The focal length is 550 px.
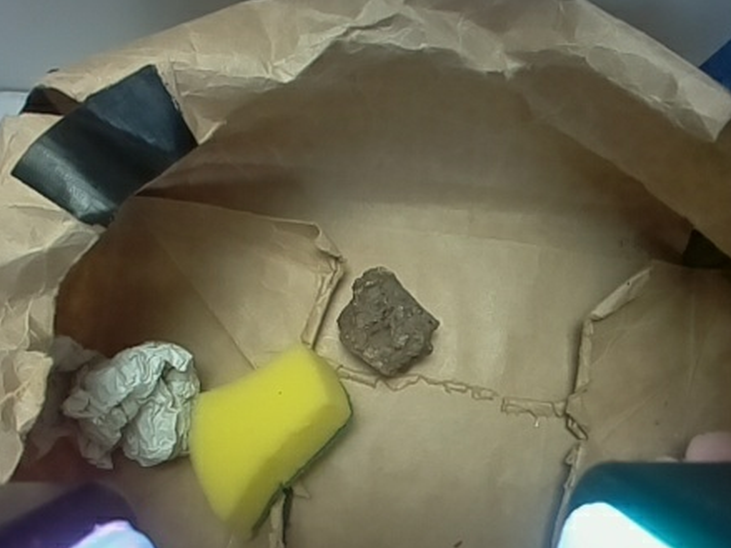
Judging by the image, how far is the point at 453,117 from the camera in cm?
20.8

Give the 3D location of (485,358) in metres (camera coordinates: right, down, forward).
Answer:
(0.048, 0.034, 0.219)

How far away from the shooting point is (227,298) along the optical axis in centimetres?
21.9

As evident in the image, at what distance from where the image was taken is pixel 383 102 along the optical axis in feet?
0.662

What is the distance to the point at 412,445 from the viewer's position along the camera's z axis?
0.694 ft

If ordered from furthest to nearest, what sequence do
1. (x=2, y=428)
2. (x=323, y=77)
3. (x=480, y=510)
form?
1. (x=480, y=510)
2. (x=323, y=77)
3. (x=2, y=428)

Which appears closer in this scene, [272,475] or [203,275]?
[272,475]

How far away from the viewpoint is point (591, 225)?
23.1 centimetres

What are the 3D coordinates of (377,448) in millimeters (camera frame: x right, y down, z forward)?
(5, 68, 211)

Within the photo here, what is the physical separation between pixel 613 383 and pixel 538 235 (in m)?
0.066

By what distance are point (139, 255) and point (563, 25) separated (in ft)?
0.563

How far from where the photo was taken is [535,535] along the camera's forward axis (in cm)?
20.6

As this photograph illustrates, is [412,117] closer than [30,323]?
No

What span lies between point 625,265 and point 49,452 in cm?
23.3

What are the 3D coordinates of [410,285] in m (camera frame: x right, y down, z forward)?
(0.018, 0.005, 0.225)

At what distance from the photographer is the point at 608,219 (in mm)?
230

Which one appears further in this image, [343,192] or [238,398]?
[343,192]

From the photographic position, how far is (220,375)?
213mm

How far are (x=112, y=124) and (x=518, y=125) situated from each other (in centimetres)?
14.2

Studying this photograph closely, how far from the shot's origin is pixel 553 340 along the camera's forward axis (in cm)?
22.2

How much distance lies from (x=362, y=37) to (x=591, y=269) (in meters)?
0.140

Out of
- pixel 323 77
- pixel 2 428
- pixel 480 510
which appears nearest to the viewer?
pixel 2 428

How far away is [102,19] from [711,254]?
0.244m
